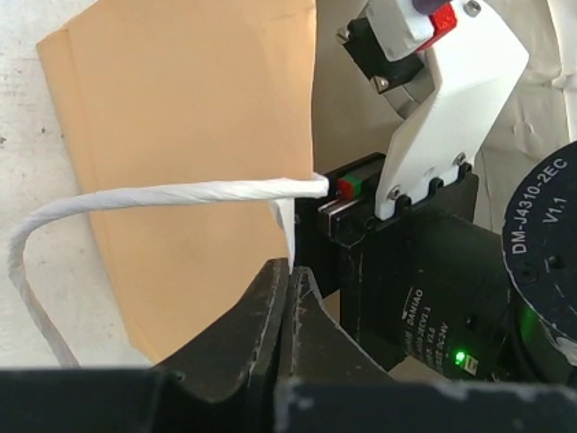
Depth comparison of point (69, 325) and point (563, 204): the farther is point (69, 325).
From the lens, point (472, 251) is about 18.2 cm away.
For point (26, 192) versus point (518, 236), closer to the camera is point (518, 236).
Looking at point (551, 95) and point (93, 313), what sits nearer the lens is point (551, 95).
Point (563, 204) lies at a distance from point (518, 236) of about 1.3 cm.
